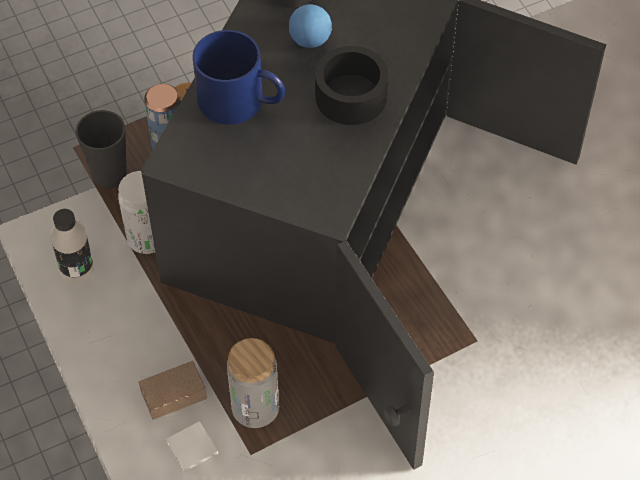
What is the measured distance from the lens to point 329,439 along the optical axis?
2.055m

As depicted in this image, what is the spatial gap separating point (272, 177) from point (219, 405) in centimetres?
34.3

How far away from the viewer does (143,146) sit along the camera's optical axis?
7.643ft

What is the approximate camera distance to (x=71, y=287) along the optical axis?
2.190m

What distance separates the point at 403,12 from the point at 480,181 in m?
0.315

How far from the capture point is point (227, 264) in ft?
6.800

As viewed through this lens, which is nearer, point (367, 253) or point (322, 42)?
point (322, 42)

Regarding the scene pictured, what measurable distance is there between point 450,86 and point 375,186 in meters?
0.268

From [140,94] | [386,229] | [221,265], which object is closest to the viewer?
[221,265]

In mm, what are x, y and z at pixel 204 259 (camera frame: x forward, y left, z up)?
(2086, 160, -27)

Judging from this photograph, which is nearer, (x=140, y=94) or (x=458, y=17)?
(x=458, y=17)

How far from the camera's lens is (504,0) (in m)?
3.602

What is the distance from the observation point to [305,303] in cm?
207.6

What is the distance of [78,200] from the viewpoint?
227.5 centimetres

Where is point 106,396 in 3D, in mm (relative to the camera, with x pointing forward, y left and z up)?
(2092, 297, -218)

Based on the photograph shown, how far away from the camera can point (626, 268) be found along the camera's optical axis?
220.4 cm

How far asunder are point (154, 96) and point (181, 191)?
11.70 inches
